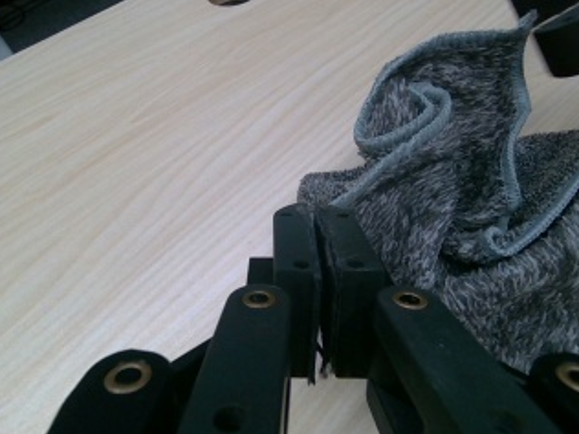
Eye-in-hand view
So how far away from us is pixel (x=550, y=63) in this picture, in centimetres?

I'd say 15.3 cm.

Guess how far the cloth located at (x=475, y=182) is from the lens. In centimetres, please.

I'd say 16.4 cm.

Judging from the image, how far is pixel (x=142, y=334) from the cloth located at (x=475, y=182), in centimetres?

roughly 16.5 cm

